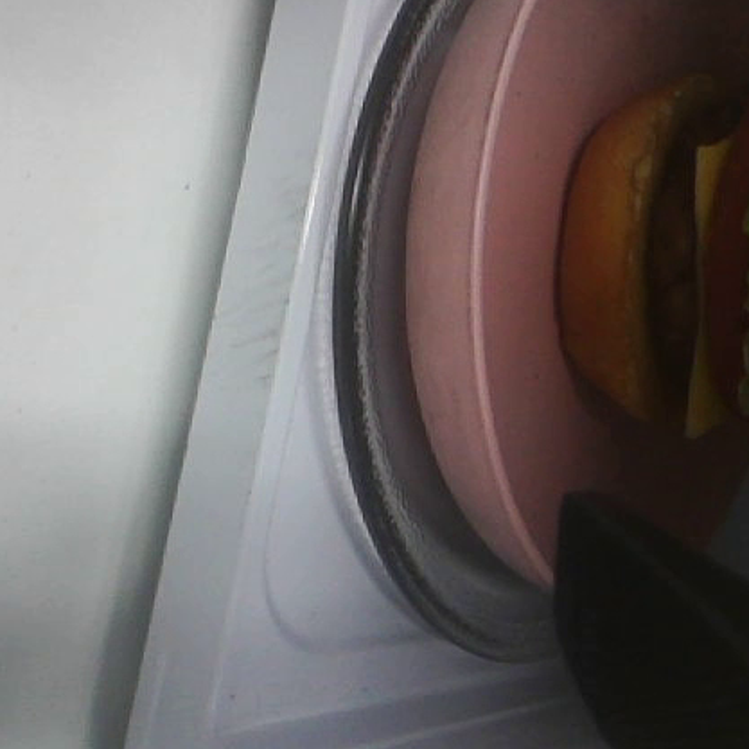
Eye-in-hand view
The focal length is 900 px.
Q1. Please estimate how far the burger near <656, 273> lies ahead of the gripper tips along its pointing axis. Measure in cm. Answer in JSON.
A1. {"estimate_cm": 13.0}

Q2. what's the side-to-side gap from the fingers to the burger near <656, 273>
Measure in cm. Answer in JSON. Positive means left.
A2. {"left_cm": -11.1}

